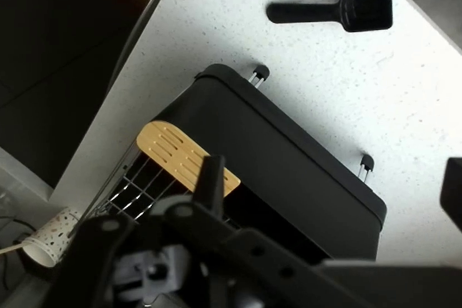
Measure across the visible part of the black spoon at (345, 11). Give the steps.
Actual size ≈ 15.0 cm
Opposite edges: (265, 11), (392, 11)
Size in pixels = 392 − 265 = 127 px
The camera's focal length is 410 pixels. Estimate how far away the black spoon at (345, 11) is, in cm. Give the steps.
Distance = focal length × actual size ÷ size in pixels = 410 × 15.0 ÷ 127 = 48.4 cm
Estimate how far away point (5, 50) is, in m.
1.206
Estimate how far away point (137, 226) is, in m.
0.115
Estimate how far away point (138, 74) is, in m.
0.648
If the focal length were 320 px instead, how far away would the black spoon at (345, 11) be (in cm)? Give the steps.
Distance = focal length × actual size ÷ size in pixels = 320 × 15.0 ÷ 127 = 37.8 cm
